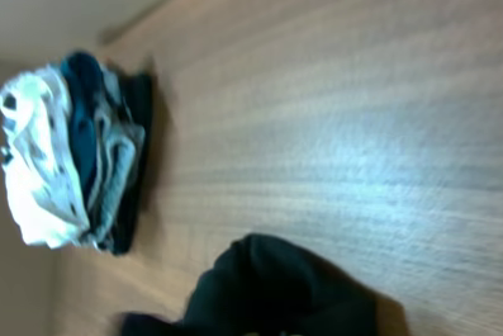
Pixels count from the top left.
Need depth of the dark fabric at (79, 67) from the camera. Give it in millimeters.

Approx. 512 mm.

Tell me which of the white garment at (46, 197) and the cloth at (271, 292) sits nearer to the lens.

The cloth.

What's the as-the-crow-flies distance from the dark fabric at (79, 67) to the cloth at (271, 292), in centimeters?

Approx. 39.5 cm.

